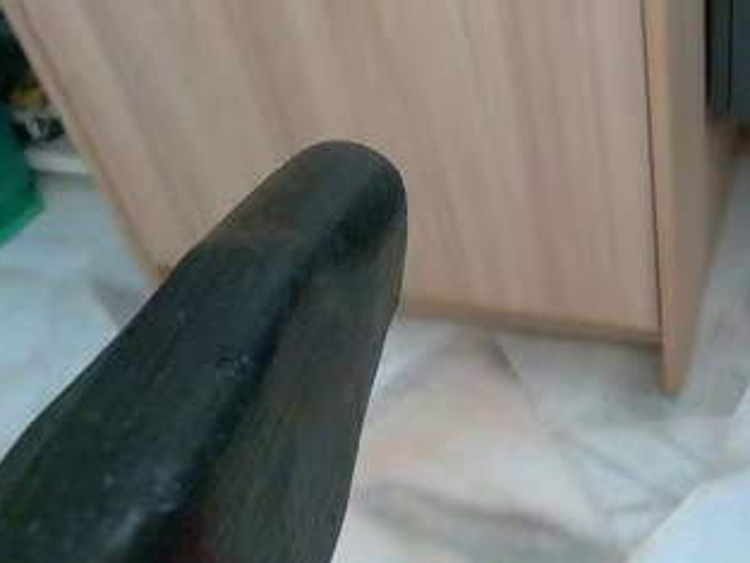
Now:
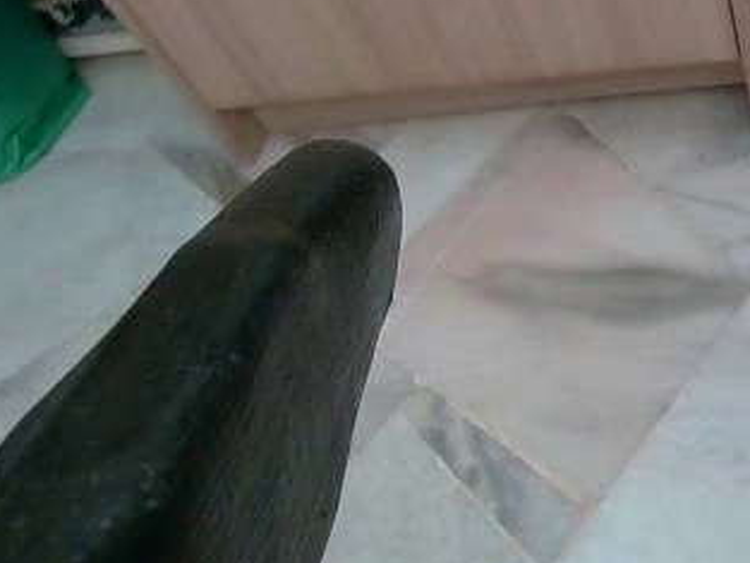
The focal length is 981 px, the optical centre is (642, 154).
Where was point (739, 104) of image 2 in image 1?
[653, 367]
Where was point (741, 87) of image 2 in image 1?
[658, 353]
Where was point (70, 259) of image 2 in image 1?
out of view
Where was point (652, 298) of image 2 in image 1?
[530, 550]
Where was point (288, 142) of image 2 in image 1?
hidden
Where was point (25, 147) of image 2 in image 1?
out of view
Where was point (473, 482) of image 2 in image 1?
out of view
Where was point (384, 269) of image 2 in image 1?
on the gripper
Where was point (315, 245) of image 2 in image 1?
on the gripper
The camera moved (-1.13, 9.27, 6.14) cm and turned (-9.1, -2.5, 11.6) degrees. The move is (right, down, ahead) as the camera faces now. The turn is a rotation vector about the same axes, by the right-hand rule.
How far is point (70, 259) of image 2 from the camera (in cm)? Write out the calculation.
In image 1: out of view, so can't triangulate
Estimated depth ≈ 101.0 cm
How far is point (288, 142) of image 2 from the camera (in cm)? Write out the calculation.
In image 1: hidden, so can't triangulate
Estimated depth ≈ 105.2 cm
